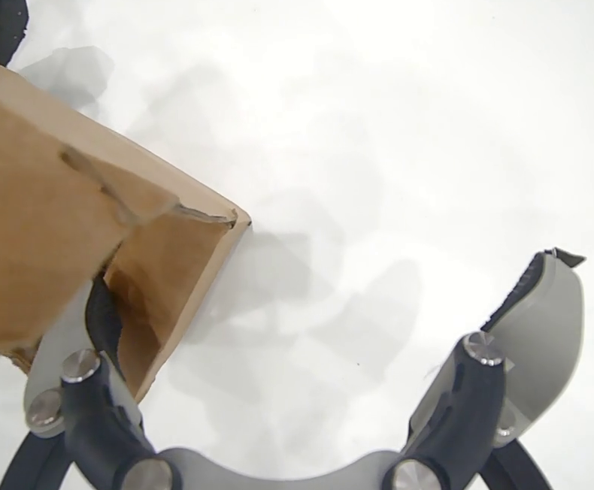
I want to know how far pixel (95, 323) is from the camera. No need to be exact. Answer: About 10 centimeters
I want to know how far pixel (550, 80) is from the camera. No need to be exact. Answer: About 20 centimeters
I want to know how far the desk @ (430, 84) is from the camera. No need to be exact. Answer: About 19 centimeters
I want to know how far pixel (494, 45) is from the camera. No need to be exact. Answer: About 19 centimeters
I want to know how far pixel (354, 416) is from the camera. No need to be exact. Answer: About 20 centimeters
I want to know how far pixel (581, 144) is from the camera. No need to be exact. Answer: About 20 centimeters
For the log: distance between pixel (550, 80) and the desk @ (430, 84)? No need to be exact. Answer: About 7 centimeters
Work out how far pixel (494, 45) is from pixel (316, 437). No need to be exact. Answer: About 24 centimeters
